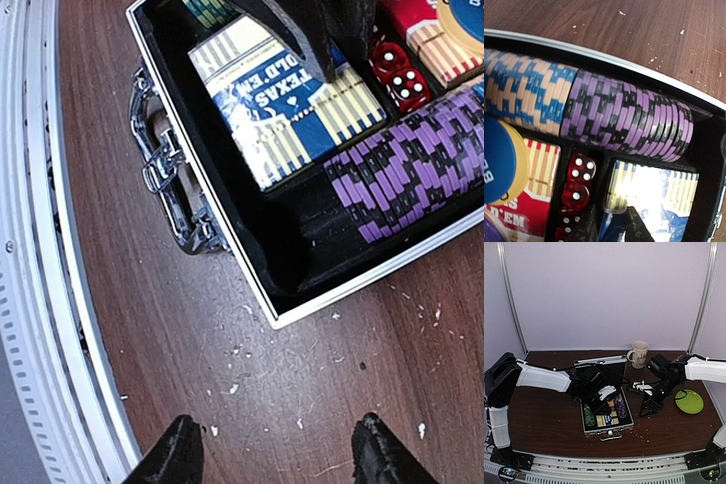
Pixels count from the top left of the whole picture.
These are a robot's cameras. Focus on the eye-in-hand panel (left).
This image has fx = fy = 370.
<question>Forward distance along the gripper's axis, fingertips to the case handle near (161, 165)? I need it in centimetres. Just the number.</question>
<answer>12.9</answer>
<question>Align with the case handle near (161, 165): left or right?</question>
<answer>left</answer>
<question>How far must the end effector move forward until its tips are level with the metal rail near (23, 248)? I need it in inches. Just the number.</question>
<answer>6.5</answer>
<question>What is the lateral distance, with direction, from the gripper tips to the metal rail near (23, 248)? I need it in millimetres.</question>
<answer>left: 201</answer>
